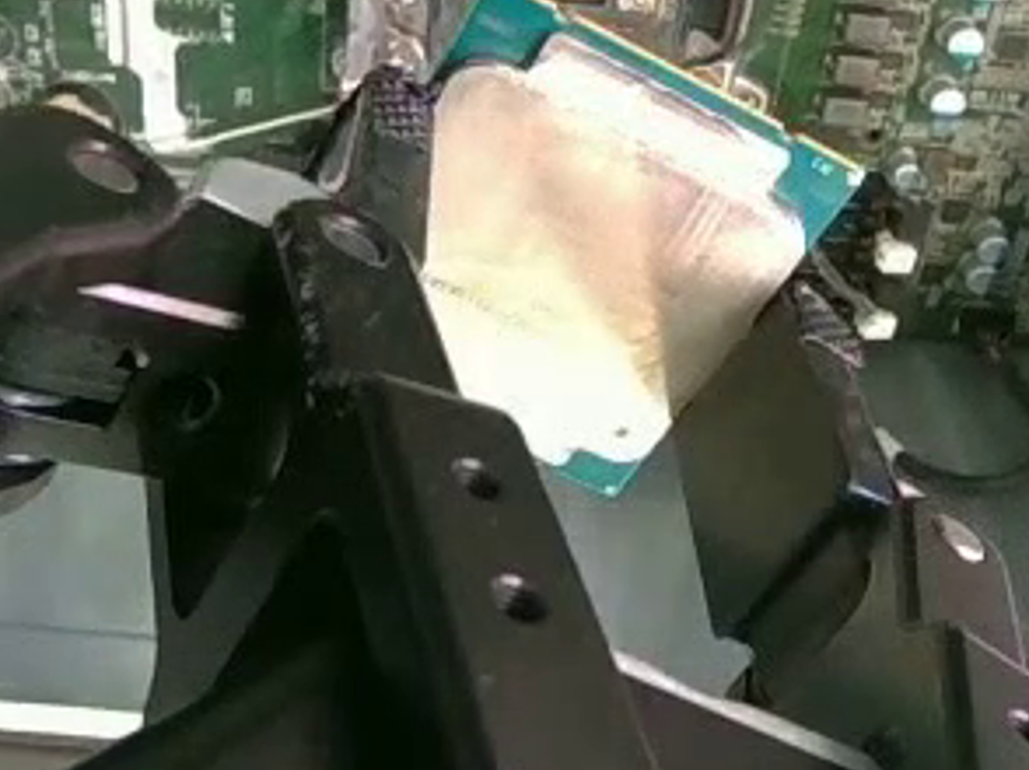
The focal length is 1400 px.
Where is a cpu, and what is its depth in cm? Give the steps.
Position in the image: (603, 250)
Endpoints: (427, 150), (739, 337)
Apparent size = sqrt((739 - 427)**2 + (337 - 150)**2) = 364 px
Physical size ~ 3.8 cm
Distance = focal length * physical size / apparent size = 1400 * 3.8 / 364 = 14.6 cm
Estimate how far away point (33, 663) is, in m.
0.245
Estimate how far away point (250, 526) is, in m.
0.099
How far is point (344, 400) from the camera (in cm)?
9.1
